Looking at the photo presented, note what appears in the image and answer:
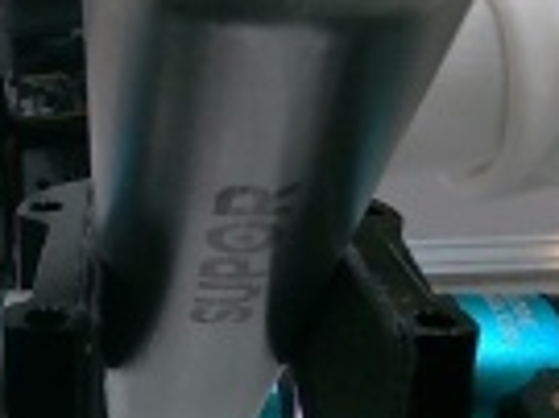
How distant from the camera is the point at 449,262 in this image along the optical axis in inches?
60.36

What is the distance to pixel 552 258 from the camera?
1.567 m

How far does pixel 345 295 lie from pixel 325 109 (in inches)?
1.14

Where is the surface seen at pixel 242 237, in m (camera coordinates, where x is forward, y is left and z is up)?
(0.078, 0.004, -0.003)

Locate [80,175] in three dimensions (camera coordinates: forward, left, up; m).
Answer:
(0.227, 0.052, 0.009)

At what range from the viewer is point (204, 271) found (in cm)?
8.2

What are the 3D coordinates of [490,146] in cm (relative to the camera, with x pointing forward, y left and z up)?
(33.5, -7.2, 2.2)

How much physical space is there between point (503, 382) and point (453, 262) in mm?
1473

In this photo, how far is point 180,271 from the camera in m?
0.083

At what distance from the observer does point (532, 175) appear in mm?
344

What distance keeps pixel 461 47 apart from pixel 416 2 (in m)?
0.264

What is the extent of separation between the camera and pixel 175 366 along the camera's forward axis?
95mm

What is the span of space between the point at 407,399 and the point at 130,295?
2.9 centimetres

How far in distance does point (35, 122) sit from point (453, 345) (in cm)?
15.6

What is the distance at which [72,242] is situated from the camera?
9.0 cm

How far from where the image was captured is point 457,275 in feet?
4.957

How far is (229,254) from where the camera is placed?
0.080 metres

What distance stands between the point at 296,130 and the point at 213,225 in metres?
0.014
